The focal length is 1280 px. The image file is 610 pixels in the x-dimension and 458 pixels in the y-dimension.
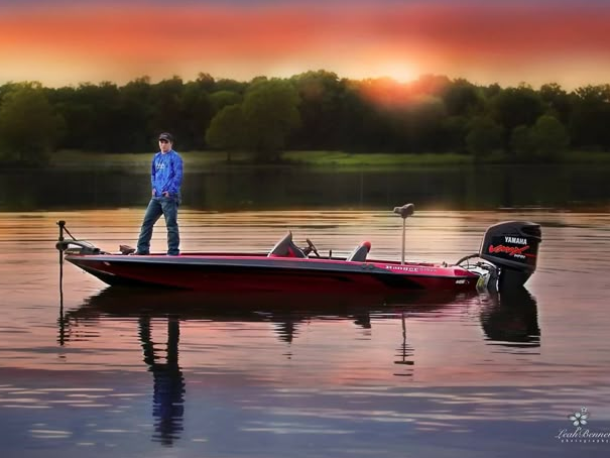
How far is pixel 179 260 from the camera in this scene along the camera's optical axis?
20455 millimetres

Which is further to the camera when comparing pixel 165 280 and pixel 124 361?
pixel 165 280

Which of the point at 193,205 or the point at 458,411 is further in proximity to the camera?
the point at 193,205

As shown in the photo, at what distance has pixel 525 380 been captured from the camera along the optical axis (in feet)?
44.0

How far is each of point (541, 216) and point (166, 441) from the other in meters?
36.1

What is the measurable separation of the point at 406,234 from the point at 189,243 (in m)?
6.96

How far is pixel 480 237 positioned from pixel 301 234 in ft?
16.1

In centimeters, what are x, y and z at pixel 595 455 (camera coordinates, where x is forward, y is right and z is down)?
(1054, 239, 187)

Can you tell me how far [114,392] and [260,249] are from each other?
1623cm

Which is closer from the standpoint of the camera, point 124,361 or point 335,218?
point 124,361

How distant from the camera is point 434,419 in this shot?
458 inches

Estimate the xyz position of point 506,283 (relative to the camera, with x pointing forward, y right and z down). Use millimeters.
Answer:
(21261, 3352, 914)

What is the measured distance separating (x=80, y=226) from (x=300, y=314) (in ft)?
71.4

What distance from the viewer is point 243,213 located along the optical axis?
1860 inches

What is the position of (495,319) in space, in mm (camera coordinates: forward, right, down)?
(18401, 2742, 1298)

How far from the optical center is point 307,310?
19.1m

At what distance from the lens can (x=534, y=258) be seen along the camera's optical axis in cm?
2096

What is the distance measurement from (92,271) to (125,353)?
19.7 ft

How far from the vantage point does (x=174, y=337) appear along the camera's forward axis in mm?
16438

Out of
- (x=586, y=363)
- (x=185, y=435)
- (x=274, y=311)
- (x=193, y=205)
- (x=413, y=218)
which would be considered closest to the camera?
(x=185, y=435)

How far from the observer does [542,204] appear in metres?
56.1

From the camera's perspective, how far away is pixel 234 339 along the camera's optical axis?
1625 cm

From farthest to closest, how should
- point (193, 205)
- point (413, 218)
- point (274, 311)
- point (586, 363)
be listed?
1. point (193, 205)
2. point (413, 218)
3. point (274, 311)
4. point (586, 363)
